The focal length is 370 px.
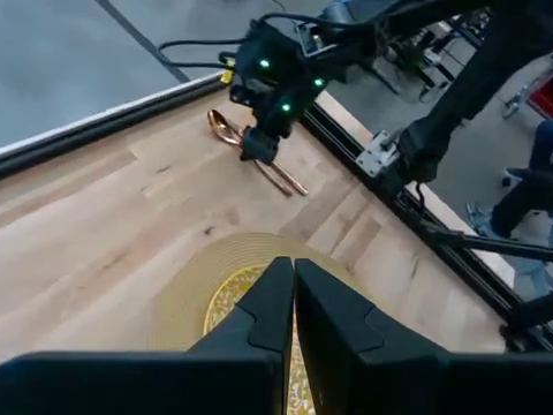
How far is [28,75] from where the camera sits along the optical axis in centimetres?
149.0

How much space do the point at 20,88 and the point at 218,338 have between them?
5.863ft

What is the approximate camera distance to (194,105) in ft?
2.175

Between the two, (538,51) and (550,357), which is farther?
(538,51)

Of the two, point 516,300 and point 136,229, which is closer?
point 136,229

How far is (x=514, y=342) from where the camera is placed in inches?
29.25

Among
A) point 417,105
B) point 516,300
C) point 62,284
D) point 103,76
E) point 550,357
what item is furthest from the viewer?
point 417,105

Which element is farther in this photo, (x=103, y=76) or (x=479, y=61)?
(x=103, y=76)

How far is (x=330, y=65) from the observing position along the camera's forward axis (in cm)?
48.6

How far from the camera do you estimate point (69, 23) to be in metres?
1.767

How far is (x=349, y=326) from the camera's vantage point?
2.60 inches

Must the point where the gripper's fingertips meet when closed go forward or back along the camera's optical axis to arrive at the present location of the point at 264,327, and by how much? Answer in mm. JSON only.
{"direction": "back", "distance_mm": 46}

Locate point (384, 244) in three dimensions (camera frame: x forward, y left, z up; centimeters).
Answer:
(71.4, -20.2, -7.1)

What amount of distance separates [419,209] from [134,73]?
1.575 metres

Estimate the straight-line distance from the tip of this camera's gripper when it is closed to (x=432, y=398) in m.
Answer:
0.071

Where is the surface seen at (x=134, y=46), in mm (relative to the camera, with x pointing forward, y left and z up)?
(1915, 746, 842)

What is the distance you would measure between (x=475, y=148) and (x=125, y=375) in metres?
3.545

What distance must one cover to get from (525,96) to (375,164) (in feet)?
12.631

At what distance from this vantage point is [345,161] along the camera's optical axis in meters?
0.791

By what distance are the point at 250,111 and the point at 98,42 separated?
1491mm

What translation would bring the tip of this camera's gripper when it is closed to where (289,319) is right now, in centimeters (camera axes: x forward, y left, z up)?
(-4.1, 0.2, -0.1)

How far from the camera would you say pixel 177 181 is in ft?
1.822

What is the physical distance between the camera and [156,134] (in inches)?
22.99

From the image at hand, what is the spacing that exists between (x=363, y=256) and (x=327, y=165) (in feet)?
0.666

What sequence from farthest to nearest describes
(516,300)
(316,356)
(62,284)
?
(516,300), (62,284), (316,356)

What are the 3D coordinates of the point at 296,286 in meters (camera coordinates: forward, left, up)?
(0.089, -0.005, -0.019)

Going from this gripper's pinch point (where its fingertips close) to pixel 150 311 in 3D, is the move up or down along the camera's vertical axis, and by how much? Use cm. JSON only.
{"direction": "down", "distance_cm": 10.3}
